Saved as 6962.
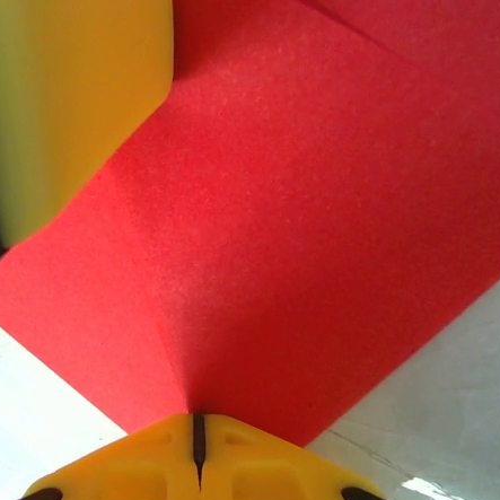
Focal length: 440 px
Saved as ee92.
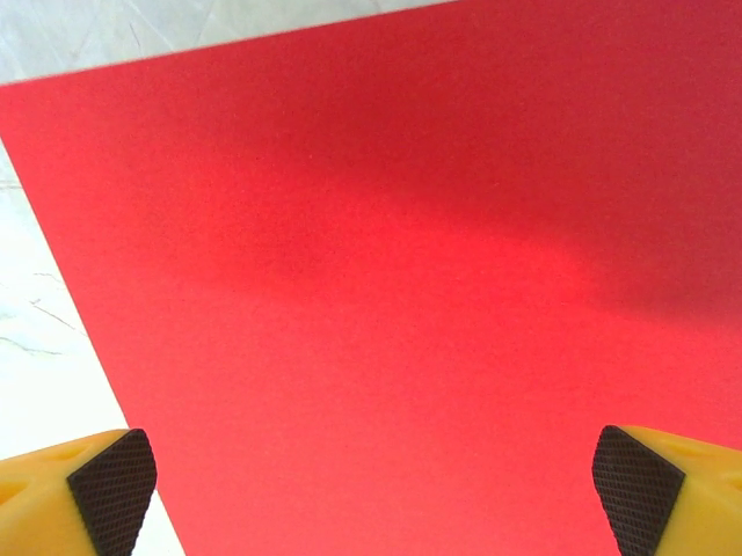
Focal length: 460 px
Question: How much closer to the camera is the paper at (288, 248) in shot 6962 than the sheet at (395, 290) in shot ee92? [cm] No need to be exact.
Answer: 5

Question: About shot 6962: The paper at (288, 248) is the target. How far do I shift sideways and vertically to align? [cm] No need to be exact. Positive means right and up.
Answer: [1, 5]

